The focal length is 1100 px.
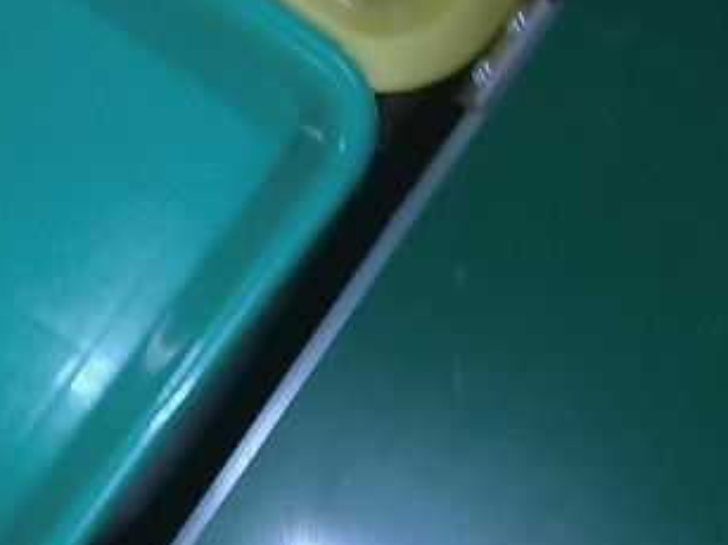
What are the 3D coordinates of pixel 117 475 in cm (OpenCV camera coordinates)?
(-7.4, 6.0, 33.0)

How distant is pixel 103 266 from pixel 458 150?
127 millimetres

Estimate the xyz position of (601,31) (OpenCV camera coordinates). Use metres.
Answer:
(0.057, -0.058, 0.267)

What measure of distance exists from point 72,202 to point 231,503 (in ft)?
0.353

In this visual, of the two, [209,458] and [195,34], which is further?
[209,458]

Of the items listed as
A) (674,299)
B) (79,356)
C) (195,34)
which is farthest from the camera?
(79,356)

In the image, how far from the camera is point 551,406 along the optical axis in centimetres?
28.7

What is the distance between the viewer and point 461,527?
293 millimetres

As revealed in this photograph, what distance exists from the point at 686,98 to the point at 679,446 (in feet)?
0.293

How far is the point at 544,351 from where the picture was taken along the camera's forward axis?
284 mm

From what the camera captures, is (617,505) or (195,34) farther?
(195,34)

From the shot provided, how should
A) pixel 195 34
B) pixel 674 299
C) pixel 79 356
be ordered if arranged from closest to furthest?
pixel 674 299 < pixel 195 34 < pixel 79 356

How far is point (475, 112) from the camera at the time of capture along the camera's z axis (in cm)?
27.4

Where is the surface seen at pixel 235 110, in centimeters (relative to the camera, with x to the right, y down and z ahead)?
(-3.8, -4.9, 32.8)

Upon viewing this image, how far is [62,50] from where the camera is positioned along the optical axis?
32.3 centimetres

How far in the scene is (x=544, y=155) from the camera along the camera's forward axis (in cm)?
27.3

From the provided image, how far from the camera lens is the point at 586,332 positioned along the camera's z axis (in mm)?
283

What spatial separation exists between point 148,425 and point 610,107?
6.34 inches

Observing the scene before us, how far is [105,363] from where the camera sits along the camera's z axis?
347mm

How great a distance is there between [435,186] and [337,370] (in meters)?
0.053

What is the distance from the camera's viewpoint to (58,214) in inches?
13.19

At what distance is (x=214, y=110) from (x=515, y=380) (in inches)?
4.77

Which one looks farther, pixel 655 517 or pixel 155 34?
pixel 155 34
